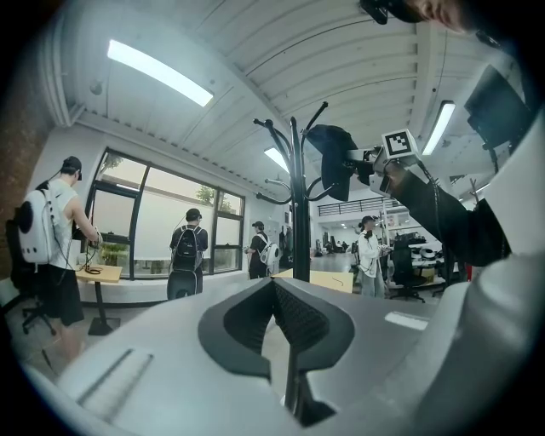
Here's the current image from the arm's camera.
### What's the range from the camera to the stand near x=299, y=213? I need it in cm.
39.4 centimeters or so.

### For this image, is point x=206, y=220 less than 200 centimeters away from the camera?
Nope

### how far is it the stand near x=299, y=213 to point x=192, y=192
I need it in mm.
Roughly 3072 millimeters in a straight line.

